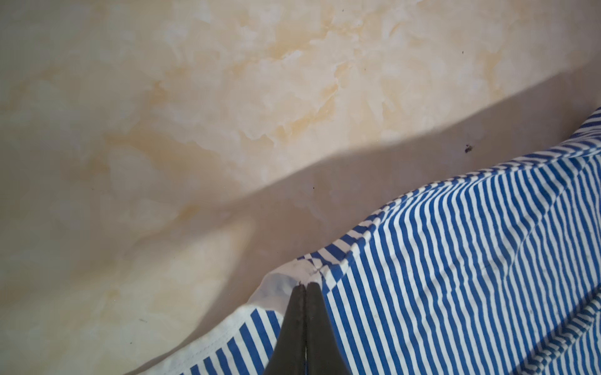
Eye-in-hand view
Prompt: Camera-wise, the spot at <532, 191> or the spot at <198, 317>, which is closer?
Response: spot at <198, 317>

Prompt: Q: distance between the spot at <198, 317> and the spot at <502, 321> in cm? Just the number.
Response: 25.2

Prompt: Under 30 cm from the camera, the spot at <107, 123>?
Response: Yes.

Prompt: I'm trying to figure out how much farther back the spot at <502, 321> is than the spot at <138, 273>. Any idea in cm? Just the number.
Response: 5.0

